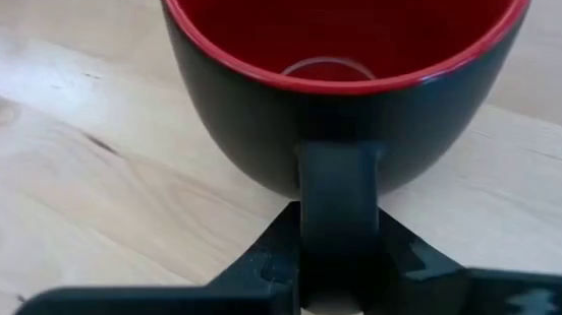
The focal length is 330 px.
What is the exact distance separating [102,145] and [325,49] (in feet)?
0.458

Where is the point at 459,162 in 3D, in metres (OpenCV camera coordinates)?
(0.089, 0.002, 0.160)

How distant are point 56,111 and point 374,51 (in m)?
0.194

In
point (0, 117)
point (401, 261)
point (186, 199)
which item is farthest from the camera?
point (0, 117)

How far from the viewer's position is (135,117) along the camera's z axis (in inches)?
7.81

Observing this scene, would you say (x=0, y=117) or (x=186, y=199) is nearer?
(x=186, y=199)

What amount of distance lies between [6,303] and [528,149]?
0.274 m

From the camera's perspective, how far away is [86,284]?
0.552 ft

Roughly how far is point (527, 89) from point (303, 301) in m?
0.169

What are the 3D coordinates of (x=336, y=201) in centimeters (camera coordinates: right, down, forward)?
(1.2, 1.0, 7.4)

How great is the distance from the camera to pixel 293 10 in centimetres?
13.3

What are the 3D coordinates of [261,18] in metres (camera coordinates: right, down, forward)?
(-0.008, -0.054, 0.129)

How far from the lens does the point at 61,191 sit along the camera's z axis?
0.620ft

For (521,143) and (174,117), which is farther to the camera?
(174,117)

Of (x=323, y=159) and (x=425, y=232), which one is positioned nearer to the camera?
(x=323, y=159)

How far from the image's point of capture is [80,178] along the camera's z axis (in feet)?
0.623

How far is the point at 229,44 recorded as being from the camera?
12.1 cm

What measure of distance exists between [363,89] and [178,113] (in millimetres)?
150

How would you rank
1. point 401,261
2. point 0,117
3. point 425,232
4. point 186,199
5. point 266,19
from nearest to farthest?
1. point 401,261
2. point 266,19
3. point 425,232
4. point 186,199
5. point 0,117

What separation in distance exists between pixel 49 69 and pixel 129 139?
0.283ft

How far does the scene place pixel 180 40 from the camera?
8.2 cm

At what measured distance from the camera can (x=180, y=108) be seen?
0.642ft

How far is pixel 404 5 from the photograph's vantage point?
11.6 cm
